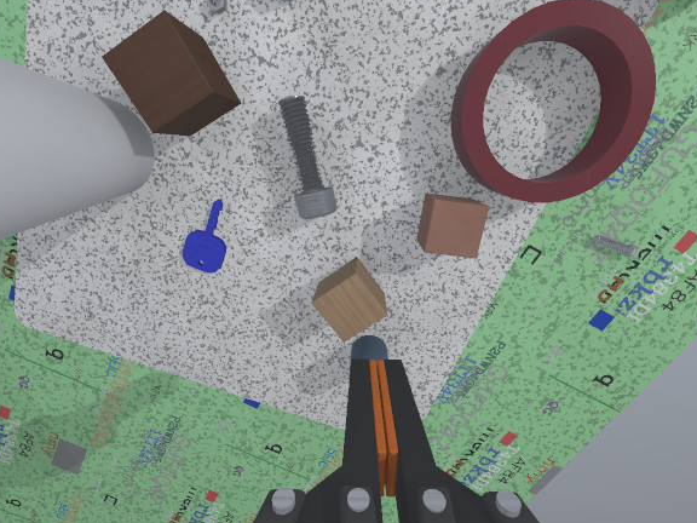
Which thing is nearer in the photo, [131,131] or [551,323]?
[131,131]

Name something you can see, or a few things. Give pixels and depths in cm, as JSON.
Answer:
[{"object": "cup", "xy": [42, 149], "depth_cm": 13.0}, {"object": "cube", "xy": [350, 299], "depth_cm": 20.1}, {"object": "block", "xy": [451, 225], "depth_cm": 18.6}, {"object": "key", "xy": [206, 245], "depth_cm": 22.7}, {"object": "bolt", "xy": [301, 143], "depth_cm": 18.8}]

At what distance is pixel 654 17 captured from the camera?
0.576ft

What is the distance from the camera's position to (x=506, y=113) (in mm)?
194

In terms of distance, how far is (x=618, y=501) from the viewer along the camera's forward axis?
1119 mm

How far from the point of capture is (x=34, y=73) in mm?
146

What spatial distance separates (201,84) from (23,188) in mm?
86

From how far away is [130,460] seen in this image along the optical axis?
0.301 m

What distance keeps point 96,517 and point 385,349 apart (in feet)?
1.128

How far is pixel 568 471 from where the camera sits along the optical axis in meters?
1.088

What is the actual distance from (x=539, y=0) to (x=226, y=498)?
44.5 centimetres

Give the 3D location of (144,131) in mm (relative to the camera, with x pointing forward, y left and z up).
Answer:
(205, 126, 81)

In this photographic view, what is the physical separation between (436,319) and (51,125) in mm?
235

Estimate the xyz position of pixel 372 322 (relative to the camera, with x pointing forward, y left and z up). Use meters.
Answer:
(0.205, -0.015, -0.038)

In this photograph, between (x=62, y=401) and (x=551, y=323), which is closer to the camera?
(x=551, y=323)

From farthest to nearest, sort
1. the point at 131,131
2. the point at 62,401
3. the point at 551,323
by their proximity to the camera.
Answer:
the point at 62,401 → the point at 551,323 → the point at 131,131

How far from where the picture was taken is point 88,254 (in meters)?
0.238

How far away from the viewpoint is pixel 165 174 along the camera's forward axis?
0.217 metres
